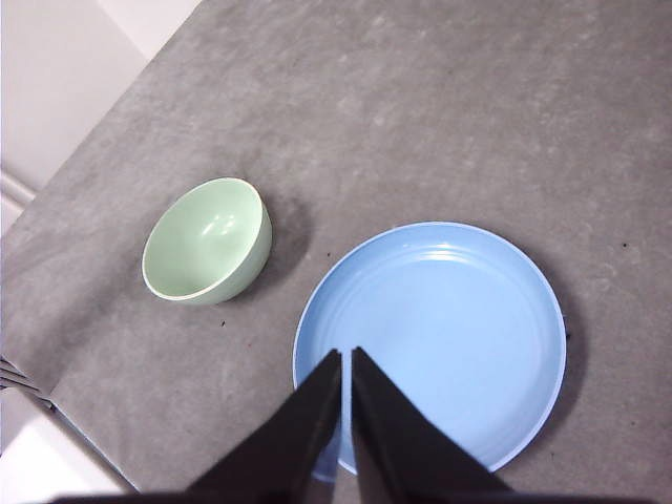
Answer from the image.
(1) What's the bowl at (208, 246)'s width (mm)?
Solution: 128 millimetres
